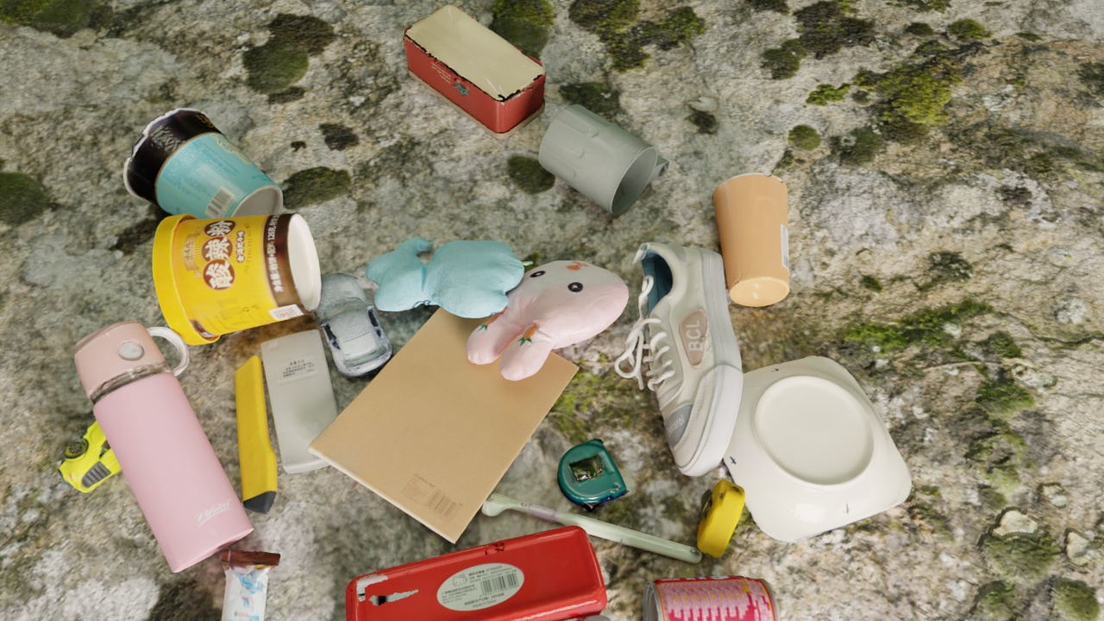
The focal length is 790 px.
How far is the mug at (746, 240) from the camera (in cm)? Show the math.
Opposite edges: (748, 173), (756, 307)
Actual size ≈ 13.8 cm
Size in pixels = sqrt((756 - 748)^2 + (307 - 173)^2) = 134 px
Distance = focal length * actual size / size in pixels = 790 * 13.8 / 134 = 81.4 cm
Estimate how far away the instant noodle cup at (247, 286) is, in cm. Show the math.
Opposite edges: (152, 277), (320, 277)
Actual size ≈ 15.3 cm
Size in pixels = 320 - 152 = 168 px
Distance = focal length * actual size / size in pixels = 790 * 15.3 / 168 = 71.9 cm
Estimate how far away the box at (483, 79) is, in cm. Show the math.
Opposite edges: (413, 24), (537, 115)
Actual size ≈ 18.0 cm
Size in pixels = sqrt((537 - 413)^2 + (115 - 24)^2) = 154 px
Distance = focal length * actual size / size in pixels = 790 * 18.0 / 154 = 92.3 cm
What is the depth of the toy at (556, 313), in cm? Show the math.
Opposite edges: (469, 361), (614, 272)
Actual size ≈ 16.0 cm
Size in pixels = sqrt((614 - 469)^2 + (361 - 272)^2) = 170 px
Distance = focal length * actual size / size in pixels = 790 * 16.0 / 170 = 74.4 cm
